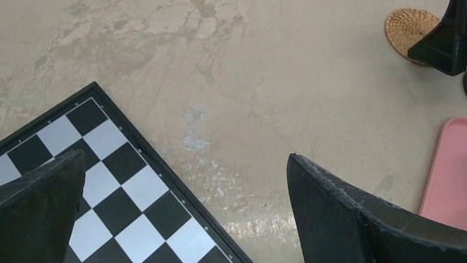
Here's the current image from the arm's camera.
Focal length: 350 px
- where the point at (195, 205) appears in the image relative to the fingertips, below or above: below
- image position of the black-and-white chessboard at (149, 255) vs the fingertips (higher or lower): lower
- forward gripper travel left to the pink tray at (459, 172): 14cm
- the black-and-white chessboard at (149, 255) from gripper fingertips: 23cm
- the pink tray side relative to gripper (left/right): right
